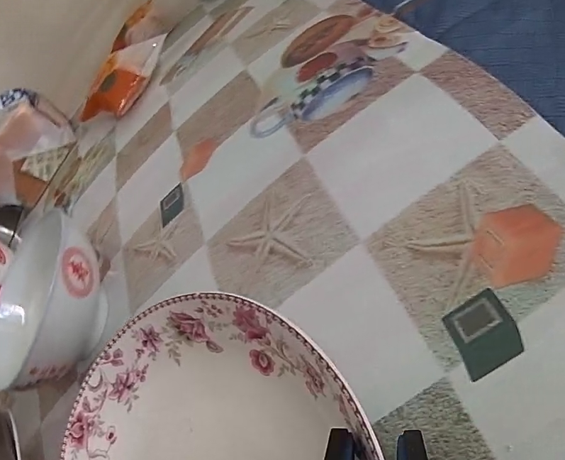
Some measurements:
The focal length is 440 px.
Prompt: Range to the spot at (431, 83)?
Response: about 18.1 centimetres

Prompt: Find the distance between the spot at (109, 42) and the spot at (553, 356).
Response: about 61.6 centimetres

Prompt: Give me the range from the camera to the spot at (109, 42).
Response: about 53.4 centimetres

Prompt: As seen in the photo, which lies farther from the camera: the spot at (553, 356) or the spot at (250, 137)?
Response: the spot at (250, 137)

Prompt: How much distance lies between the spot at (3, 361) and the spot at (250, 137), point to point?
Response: about 21.1 centimetres

